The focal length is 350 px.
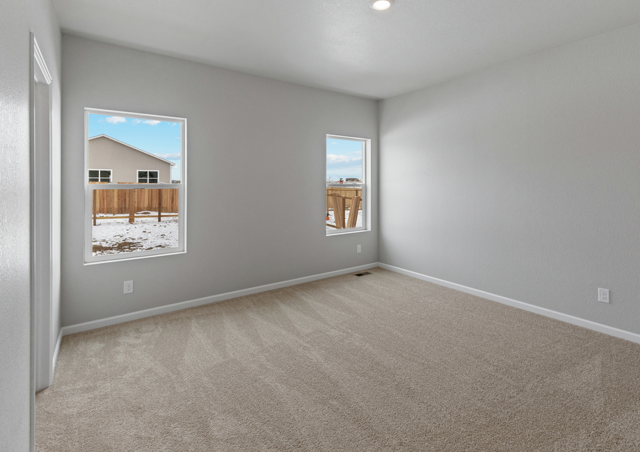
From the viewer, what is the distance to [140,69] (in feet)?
10.8

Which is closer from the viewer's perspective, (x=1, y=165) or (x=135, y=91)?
(x=1, y=165)

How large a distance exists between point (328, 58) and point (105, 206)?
261 cm

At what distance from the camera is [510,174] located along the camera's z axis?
145 inches

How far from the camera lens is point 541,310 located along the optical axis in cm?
347

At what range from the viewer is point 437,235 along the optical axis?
14.7 ft

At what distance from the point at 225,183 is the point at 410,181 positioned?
2.51m

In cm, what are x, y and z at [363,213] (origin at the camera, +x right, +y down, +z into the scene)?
(67, -19, 533)

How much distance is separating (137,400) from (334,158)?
3716 mm

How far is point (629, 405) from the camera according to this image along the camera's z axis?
2.05 meters

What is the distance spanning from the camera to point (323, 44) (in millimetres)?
3180

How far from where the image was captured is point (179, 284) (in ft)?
11.9

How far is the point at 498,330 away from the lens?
10.2ft

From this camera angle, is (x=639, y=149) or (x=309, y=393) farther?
(x=639, y=149)

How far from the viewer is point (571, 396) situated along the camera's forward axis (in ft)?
6.98

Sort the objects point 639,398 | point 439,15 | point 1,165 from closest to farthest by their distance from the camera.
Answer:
point 1,165 → point 639,398 → point 439,15

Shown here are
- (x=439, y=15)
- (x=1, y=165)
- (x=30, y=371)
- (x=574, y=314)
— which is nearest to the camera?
(x=1, y=165)

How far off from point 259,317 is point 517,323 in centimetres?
247

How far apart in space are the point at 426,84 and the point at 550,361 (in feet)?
11.0

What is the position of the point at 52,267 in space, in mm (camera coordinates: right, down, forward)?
(-1851, 286, 2395)

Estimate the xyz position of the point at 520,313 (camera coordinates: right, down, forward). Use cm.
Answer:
(204, 89, 351)

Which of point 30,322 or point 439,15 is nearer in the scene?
point 30,322

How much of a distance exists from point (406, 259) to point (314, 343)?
2.50 m
